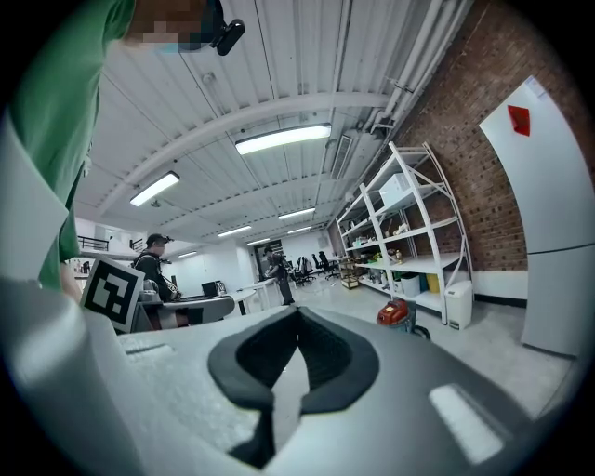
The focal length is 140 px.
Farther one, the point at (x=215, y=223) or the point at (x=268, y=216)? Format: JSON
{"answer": "point at (x=268, y=216)"}
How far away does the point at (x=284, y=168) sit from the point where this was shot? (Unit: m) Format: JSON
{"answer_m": 2.67}
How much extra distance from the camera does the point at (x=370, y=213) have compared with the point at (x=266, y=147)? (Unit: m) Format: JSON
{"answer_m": 0.52}
